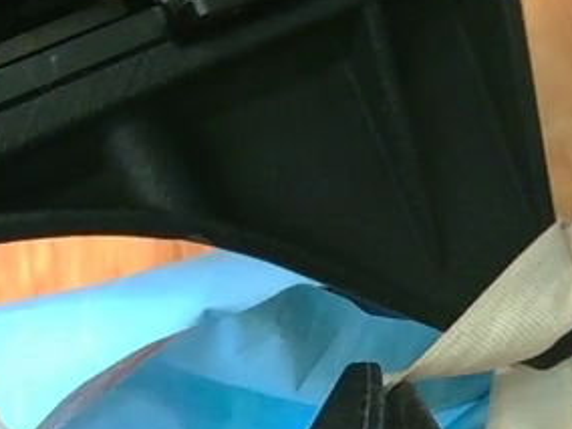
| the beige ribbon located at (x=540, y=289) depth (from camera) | 147 mm. |
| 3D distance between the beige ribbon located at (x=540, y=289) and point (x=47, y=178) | 82 mm. |
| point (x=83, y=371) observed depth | 284 mm. |
